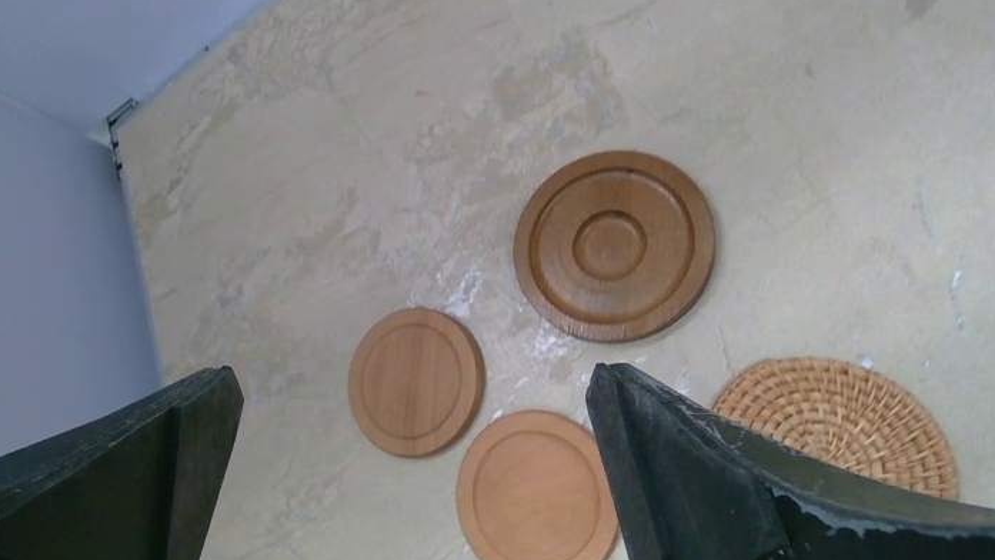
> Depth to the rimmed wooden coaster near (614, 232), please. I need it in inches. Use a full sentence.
The distance between the lens and the rimmed wooden coaster near (614, 232) is 13.5 in.
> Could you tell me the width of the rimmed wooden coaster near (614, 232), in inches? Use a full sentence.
The span of the rimmed wooden coaster near (614, 232) from edge to edge is 4.2 in.
